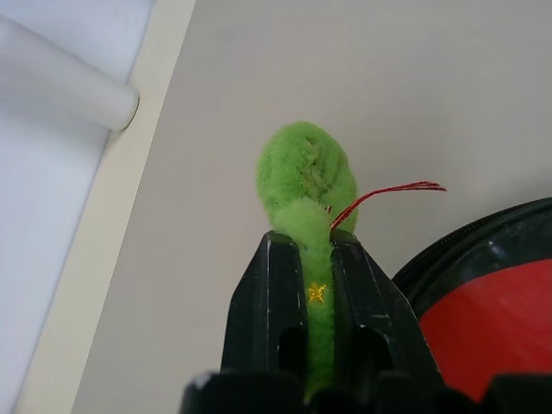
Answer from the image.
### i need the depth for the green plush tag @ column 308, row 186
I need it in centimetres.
9.7 cm

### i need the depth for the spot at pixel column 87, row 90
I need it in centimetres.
50.0 cm

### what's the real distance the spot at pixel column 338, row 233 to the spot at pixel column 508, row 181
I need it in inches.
3.6 in

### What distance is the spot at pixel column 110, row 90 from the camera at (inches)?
20.3 in

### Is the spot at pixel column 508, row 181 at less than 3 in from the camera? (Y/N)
N

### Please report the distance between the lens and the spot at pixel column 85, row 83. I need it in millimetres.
496 mm

